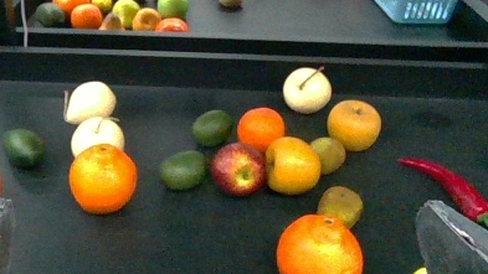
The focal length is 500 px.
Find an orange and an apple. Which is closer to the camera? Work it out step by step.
Orange: at (318, 253), depth ≈ 56.0 cm
Apple: at (239, 164), depth ≈ 72.0 cm
Compare the depths: 56.0 < 72.0
Closer: orange
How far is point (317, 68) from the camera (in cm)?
101.5
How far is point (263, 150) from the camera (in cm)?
81.0
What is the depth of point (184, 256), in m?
0.650
